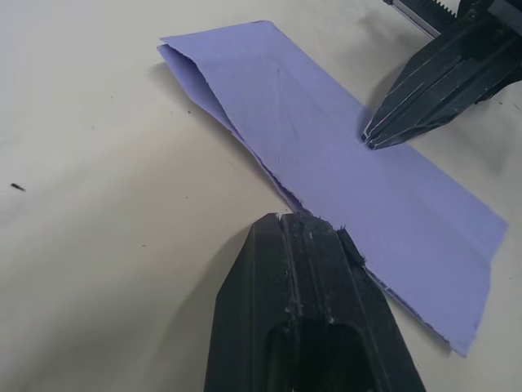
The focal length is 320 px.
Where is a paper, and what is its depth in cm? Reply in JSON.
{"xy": [428, 240], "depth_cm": 11.7}
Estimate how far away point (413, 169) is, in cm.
13.8
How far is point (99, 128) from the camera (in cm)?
10.0
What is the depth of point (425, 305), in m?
0.10
